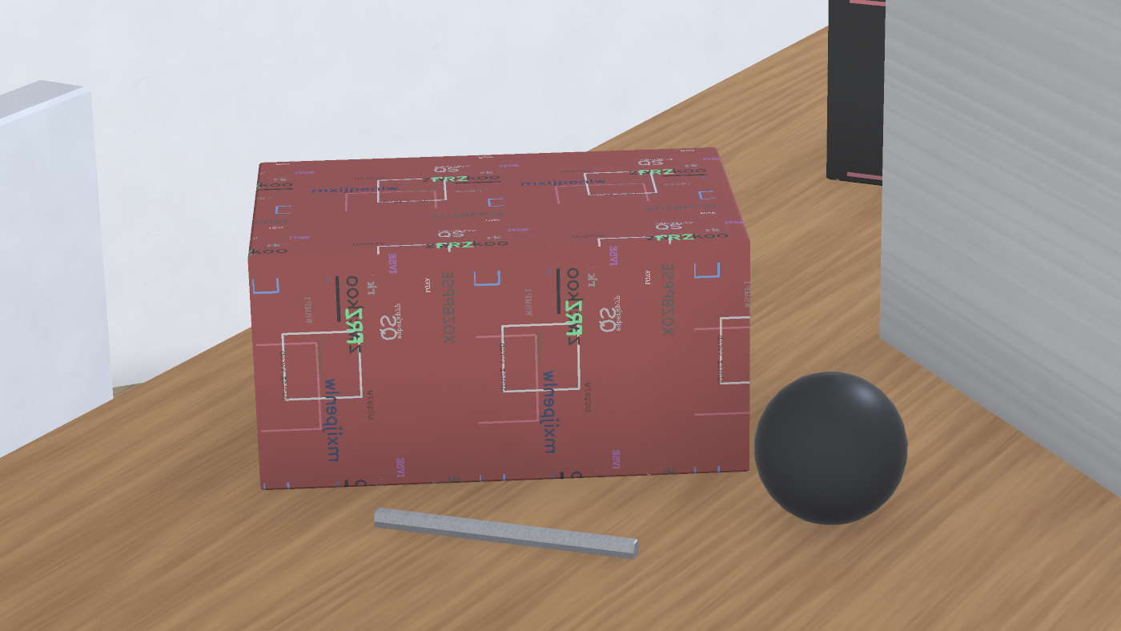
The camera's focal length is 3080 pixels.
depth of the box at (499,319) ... 0.82 meters
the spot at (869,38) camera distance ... 1.06 meters
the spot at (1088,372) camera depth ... 0.82 meters
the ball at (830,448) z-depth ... 0.78 meters
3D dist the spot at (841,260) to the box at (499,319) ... 0.21 meters
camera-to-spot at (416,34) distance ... 3.36 meters
